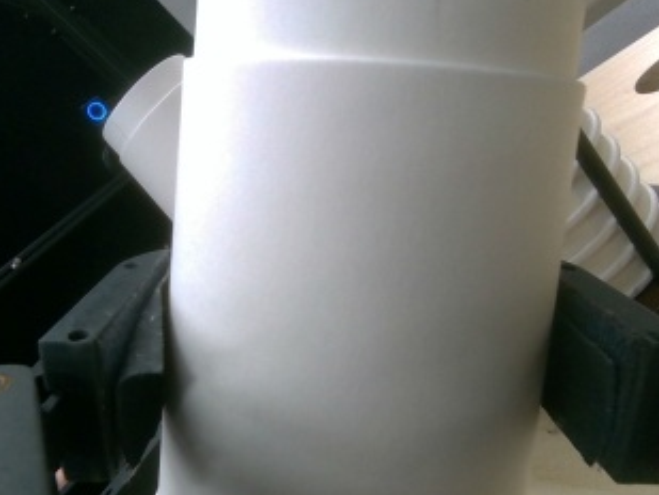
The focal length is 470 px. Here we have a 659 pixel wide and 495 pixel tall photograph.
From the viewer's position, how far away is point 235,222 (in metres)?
0.064

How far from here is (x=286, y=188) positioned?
0.198 ft

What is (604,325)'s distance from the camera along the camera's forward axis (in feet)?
0.241

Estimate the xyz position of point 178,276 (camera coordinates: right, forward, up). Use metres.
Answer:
(-0.025, 0.074, -0.005)

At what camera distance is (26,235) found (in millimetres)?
1231

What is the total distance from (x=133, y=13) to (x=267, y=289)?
182.2 centimetres

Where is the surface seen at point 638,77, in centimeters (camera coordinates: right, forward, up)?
(21.6, 33.8, 11.9)

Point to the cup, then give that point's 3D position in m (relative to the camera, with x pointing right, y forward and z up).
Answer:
(359, 254), at (0.004, 0.061, -0.001)

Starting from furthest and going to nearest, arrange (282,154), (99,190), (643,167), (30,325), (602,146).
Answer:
(99,190)
(30,325)
(643,167)
(602,146)
(282,154)

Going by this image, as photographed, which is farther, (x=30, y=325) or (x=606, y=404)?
(x=30, y=325)

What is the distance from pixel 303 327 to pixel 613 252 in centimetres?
15.6

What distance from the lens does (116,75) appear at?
1.489 m

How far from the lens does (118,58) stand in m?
1.506

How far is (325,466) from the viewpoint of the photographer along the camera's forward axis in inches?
2.63

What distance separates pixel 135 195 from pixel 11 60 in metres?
0.539

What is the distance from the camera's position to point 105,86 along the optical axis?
150.6cm

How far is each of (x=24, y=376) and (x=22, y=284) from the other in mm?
1370

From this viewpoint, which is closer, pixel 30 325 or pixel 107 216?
pixel 30 325
